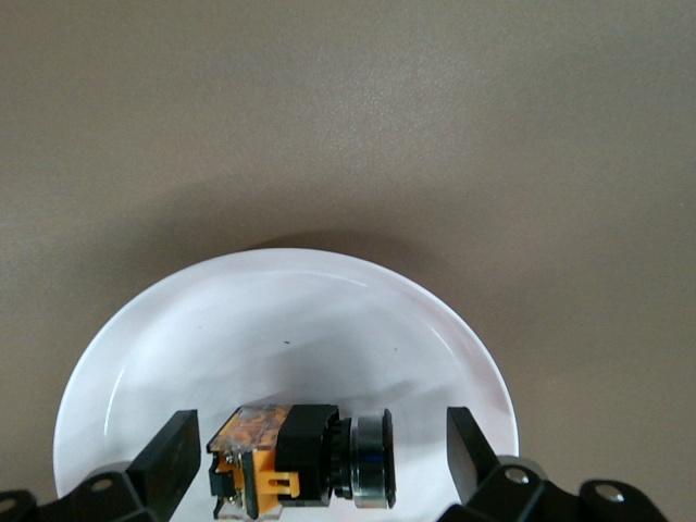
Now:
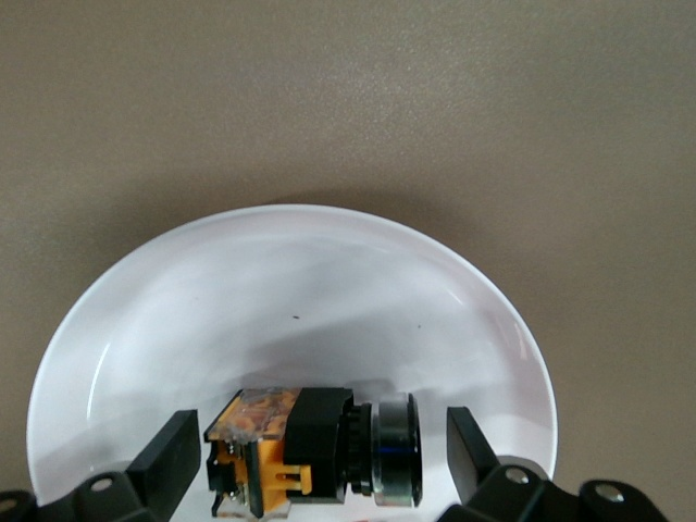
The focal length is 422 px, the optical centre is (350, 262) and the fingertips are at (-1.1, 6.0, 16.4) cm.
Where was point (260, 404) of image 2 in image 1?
[256, 419]
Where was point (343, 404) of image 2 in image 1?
[328, 418]
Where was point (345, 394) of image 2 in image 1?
[330, 409]
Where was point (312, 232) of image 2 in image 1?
[299, 269]
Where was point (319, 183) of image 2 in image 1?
[304, 226]
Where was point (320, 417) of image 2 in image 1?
[307, 430]
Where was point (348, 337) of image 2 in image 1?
[333, 359]
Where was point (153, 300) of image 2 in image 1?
[162, 329]
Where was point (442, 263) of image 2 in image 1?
[413, 295]
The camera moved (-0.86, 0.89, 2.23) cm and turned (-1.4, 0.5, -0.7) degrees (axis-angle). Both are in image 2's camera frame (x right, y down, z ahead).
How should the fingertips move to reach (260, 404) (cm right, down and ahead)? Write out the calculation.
Same point in image 1: (256, 419)
Lens distortion: small
With the camera's turn undone = (256, 419) rotated by (1.4, -0.5, 0.7) degrees = (251, 406)
Disparity in x = 251 - 260 = -9 px, too small to triangulate
Depth ≈ 15.0 cm
Right of the camera = (x - centre x) · depth / focal length = (260 - 350) · 15.0 / 422 = -3.2 cm
Down from the camera = (y - centre y) · depth / focal length = (404 - 262) · 15.0 / 422 = 5.0 cm
Offset = (right, down, depth) - fingertips = (-3.2, 5.0, 15.0) - (-1.1, 6.0, 16.4) = (-2.1, -1.0, -1.4) cm
Between the fingers? maybe
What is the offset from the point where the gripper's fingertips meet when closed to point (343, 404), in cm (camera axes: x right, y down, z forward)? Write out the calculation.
Same point in image 1: (328, 418)
Lens distortion: small
With the camera's turn undone = (328, 418) rotated by (1.4, -0.5, 0.7) degrees = (323, 406)
Disparity in x = 323 - 343 = -20 px
Pixels from centre = 323 - 350 = -27 px
Depth = (focal length · move right - pixels from centre · move ahead) / disparity = (422 · (-0.86) - (-27) · 2.23) / (-20) = (-362.92 - (-60.21)) / (-20) = -302.71 / (-20) = 15.1 cm
Right of the camera = (x - centre x) · depth / focal length = (343 - 350) · 15.1 / 422 = -0.3 cm
Down from the camera = (y - centre y) · depth / focal length = (404 - 262) · 15.1 / 422 = 5.1 cm
Offset = (right, down, depth) - fingertips = (-0.3, 5.1, 15.1) - (-1.1, 6.0, 16.4) = (0.8, -0.9, -1.3) cm
Between the fingers? yes
